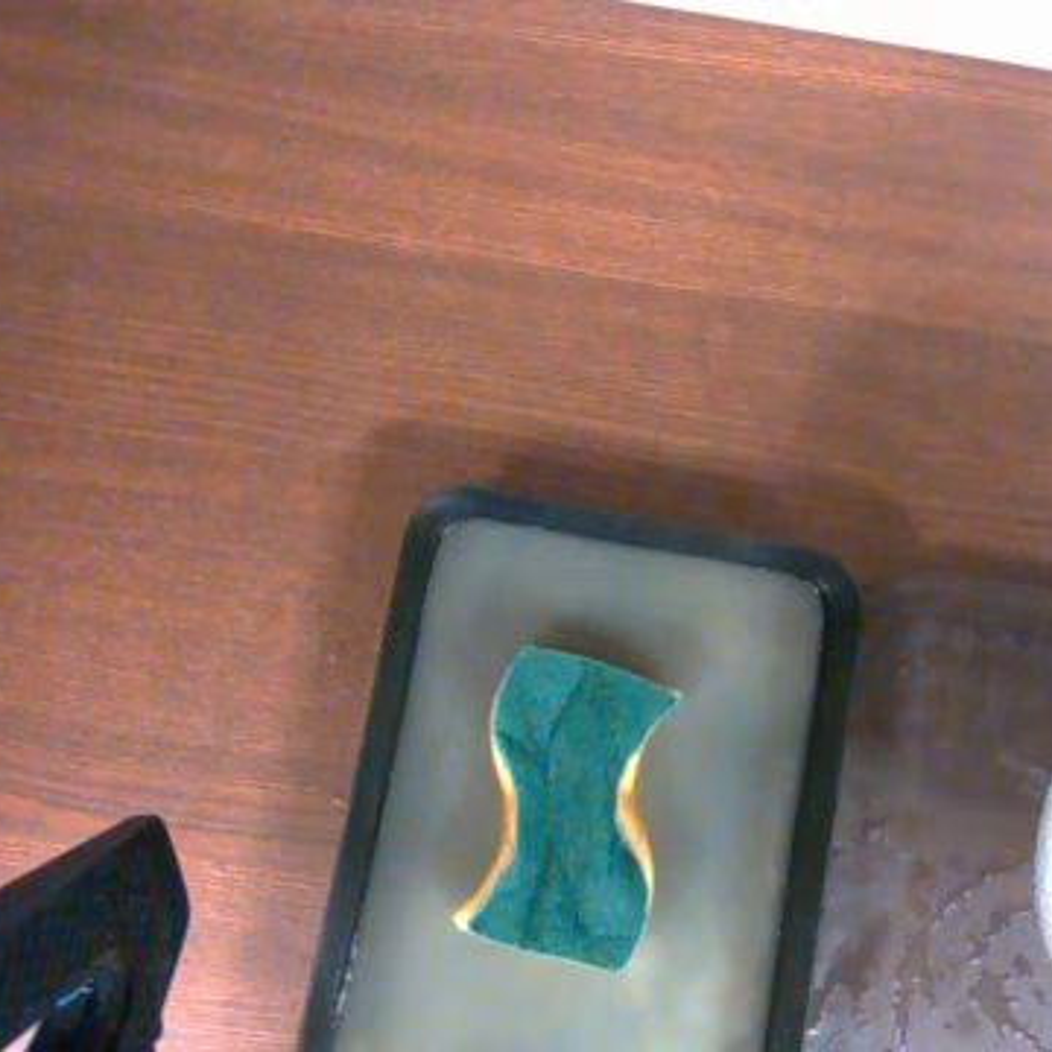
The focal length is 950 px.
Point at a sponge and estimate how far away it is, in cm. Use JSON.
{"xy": [559, 904], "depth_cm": 36.9}
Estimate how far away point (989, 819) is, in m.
0.41
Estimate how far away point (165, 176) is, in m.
0.45
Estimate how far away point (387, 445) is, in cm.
43.3
